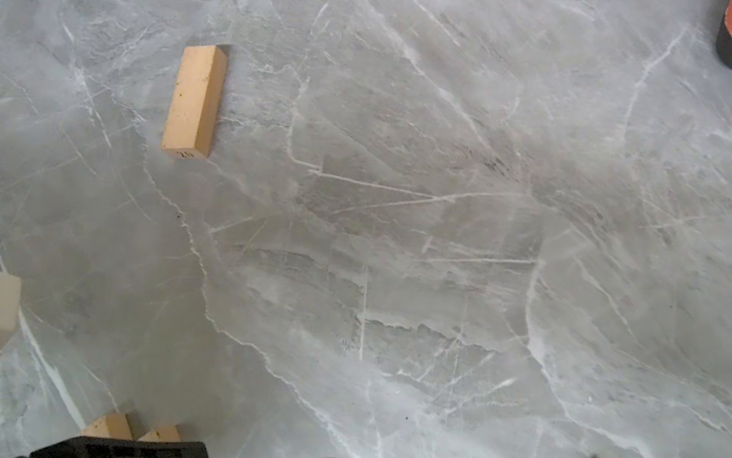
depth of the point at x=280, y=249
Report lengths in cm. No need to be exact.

29 cm.

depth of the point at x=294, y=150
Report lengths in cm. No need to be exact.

31 cm.

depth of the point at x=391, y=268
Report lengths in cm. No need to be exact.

27 cm.

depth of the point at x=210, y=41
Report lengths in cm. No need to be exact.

36 cm.

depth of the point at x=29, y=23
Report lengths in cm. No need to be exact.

43 cm.

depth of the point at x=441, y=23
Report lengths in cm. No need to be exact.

31 cm.

